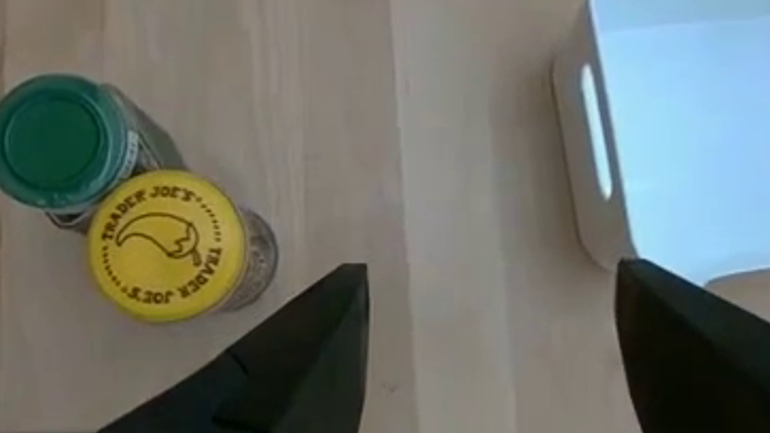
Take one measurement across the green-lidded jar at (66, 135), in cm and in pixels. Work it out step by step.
Real size ≈ 4.5 cm
Edge pixels: (30, 80), (105, 193)
Apparent size = √((105 − 30)² + (193 − 80)²) = 136 px
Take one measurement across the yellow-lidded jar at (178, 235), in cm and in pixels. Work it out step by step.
Real size ≈ 4.7 cm
Edge pixels: (164, 171), (195, 314)
Apparent size = √((195 − 164)² + (314 − 171)²) = 146 px
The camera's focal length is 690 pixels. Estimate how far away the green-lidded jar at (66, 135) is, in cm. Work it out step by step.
Depth = focal length × real size / apparent size = 690 × 4.5 / 136 = 22.8 cm
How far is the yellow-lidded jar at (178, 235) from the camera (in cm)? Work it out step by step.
Depth = focal length × real size / apparent size = 690 × 4.7 / 146 = 22.2 cm
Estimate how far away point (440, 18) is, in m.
0.35
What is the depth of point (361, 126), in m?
0.34
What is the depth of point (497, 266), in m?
0.34
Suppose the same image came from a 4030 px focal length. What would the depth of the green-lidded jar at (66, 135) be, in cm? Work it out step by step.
Depth = focal length × real size / apparent size = 4030 × 4.5 / 136 = 133.3 cm
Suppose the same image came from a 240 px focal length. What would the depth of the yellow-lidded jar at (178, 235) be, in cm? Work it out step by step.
Depth = focal length × real size / apparent size = 240 × 4.7 / 146 = 7.7 cm
